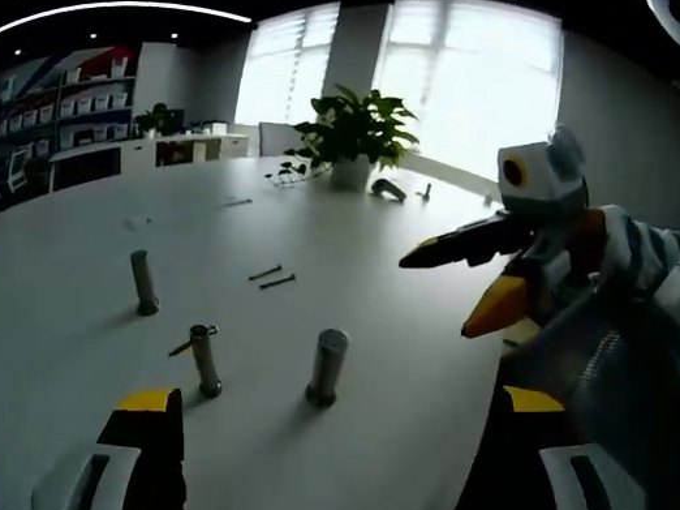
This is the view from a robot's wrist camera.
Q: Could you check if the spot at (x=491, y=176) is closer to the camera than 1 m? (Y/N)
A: N
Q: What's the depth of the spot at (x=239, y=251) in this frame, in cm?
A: 38.7 cm
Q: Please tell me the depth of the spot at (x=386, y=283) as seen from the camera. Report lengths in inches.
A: 15.1 in
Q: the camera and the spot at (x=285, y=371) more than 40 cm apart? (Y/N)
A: N
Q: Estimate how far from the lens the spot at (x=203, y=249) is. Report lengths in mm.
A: 372 mm
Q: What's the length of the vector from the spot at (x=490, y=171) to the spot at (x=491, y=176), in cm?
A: 4.8 cm
